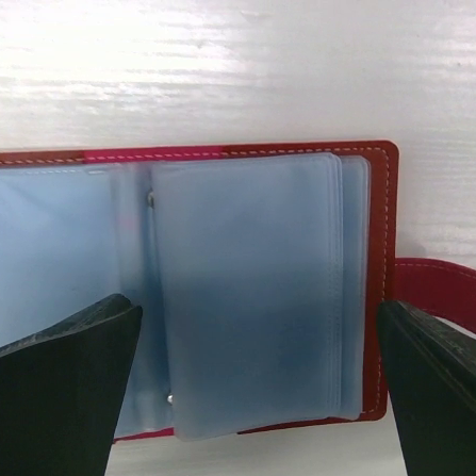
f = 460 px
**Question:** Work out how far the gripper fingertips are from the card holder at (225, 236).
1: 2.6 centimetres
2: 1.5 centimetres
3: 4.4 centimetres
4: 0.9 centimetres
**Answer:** 1

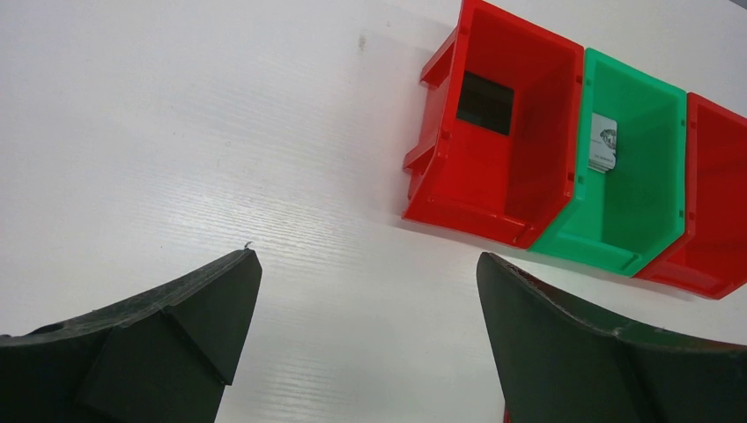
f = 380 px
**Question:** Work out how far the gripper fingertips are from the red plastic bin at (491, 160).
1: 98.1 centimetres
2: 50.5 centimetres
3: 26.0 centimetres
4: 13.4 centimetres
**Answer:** 3

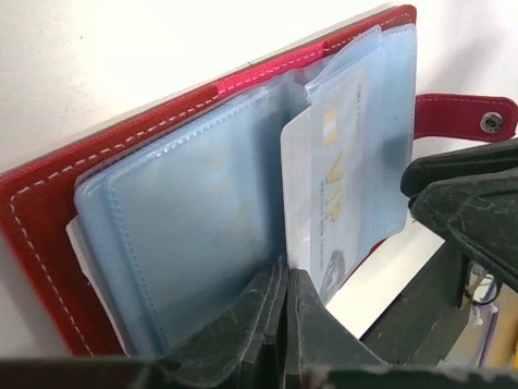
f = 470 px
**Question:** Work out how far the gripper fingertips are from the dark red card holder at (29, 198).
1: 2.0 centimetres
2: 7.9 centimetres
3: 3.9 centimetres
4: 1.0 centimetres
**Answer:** 2

